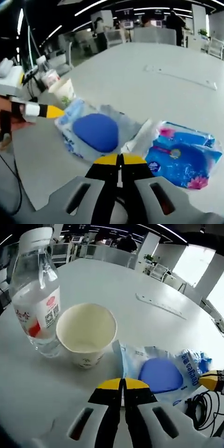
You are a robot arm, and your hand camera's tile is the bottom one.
Which of the point at <97, 271> and the long pale strip at <159, 305> is the camera farther from?
point at <97, 271>
Which of the point at <198, 303> and the white tabletop at <124, 284> is the camera farther from?
point at <198, 303>
Which of the point at <95, 373> and the point at <136, 323> is the camera farther from?
point at <136, 323>
